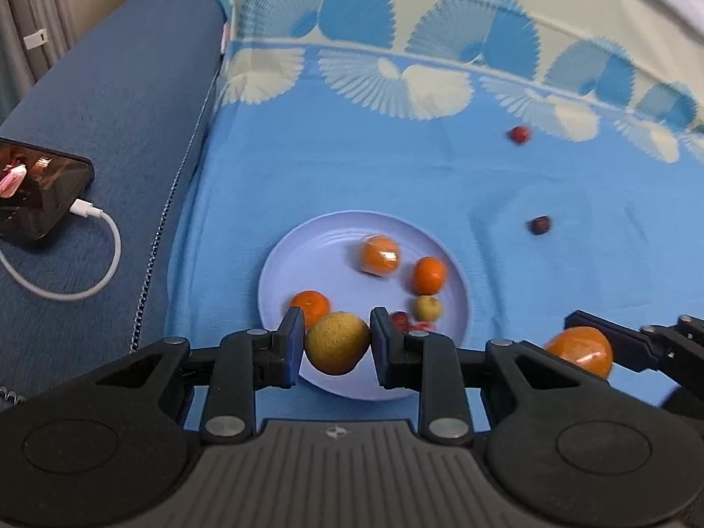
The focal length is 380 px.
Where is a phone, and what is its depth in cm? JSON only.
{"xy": [14, 190], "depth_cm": 18.7}
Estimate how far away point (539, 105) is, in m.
0.625
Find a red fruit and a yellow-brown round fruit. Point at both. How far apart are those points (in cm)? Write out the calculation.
Red fruit: at (519, 135), depth ≈ 53.7 cm
Yellow-brown round fruit: at (337, 342), depth ≈ 12.6 cm
Difference across the image ≈ 33.3 cm
Depth difference = 53.7 − 12.6 = 41.1 cm
Total distance = √(difference across the image² + depth difference²) = √(33.3² + 41.1²) = 52.9 cm
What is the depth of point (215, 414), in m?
0.064
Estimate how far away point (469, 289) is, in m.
0.350
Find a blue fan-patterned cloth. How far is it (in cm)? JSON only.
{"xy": [329, 118], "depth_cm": 53.7}
